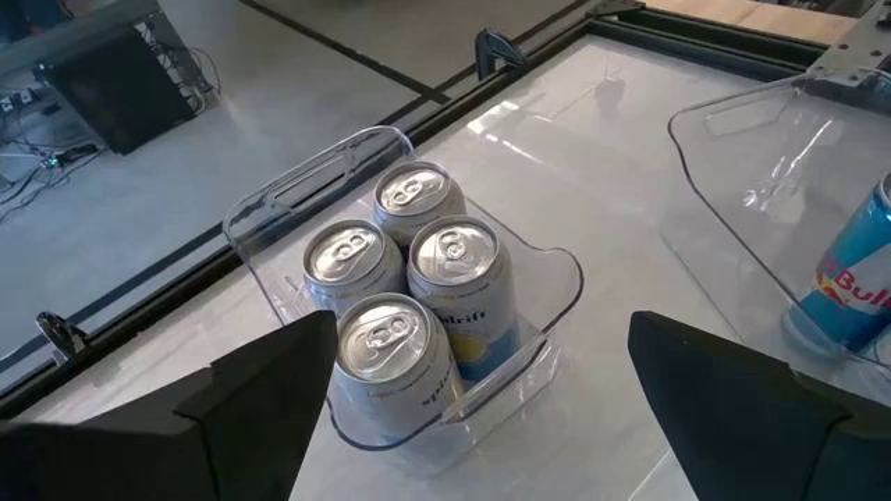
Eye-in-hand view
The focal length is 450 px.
Is it true or false that the silver can at (354, 269) lies on the side of the blue can at (842, 317) opposite the left?
false
Should a gripper that must stay clear of the silver can at (354, 269) avoid moving right from the blue can at (842, 317), as seen by the camera?
no
